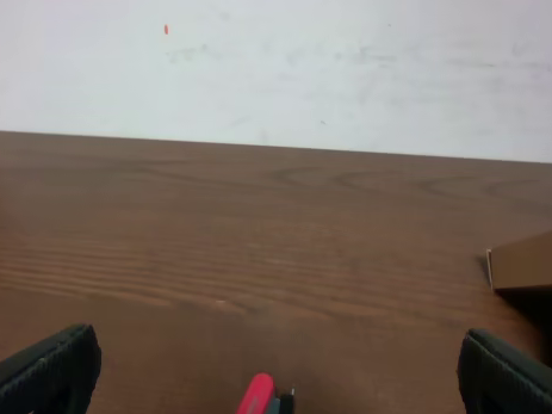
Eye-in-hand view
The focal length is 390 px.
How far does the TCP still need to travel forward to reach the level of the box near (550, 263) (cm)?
about 16.8 centimetres
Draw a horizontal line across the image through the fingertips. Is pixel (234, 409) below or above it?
below
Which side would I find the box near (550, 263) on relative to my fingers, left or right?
right
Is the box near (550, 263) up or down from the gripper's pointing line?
down
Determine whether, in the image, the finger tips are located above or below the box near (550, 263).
below
